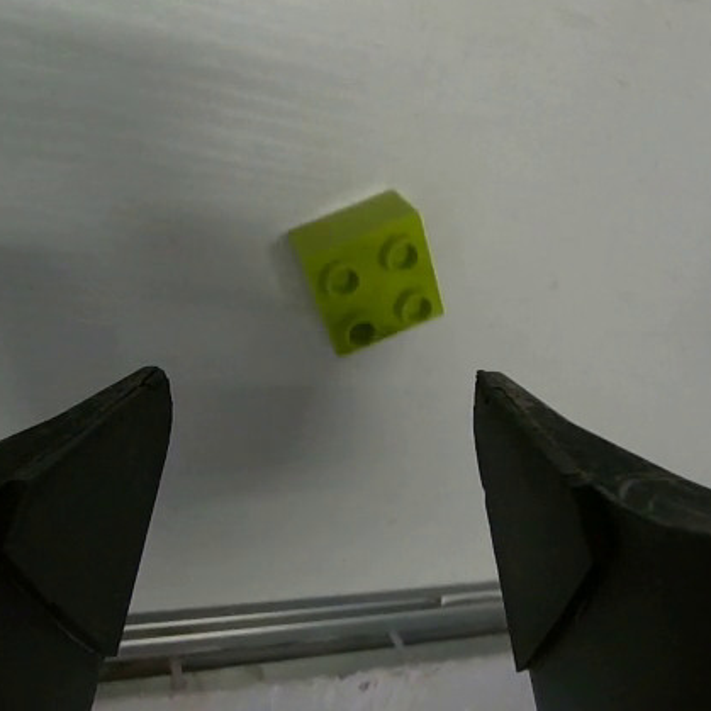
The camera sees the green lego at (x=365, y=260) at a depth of 16.7 centimetres.
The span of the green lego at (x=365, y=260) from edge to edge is 3.0 centimetres.
